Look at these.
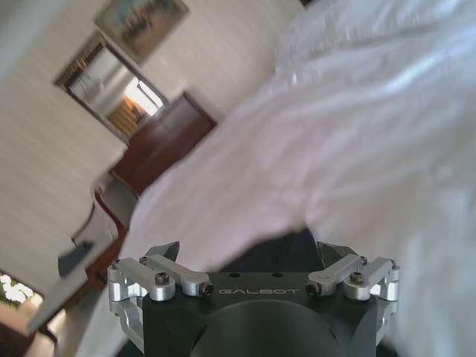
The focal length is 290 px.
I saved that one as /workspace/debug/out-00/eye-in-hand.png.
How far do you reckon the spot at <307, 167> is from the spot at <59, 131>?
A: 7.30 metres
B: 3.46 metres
B
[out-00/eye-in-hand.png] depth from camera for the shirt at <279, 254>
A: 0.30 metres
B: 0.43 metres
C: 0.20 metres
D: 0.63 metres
B
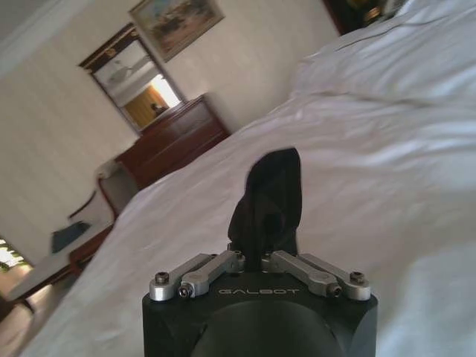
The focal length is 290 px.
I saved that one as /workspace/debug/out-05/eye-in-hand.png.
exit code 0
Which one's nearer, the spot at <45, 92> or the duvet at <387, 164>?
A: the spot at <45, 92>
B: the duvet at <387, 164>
B
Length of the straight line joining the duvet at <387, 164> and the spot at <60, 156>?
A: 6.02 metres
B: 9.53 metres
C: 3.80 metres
C
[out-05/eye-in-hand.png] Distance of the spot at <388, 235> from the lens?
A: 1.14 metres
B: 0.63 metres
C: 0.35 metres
C
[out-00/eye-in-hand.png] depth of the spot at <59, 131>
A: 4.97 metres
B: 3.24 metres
B
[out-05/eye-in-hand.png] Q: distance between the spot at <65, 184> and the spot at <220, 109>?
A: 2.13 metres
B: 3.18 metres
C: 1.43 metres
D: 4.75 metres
A
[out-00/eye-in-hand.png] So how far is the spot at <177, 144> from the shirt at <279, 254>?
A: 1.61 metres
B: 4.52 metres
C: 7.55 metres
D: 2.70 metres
D
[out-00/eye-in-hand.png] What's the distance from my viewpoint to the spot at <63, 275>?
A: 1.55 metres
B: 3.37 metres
B
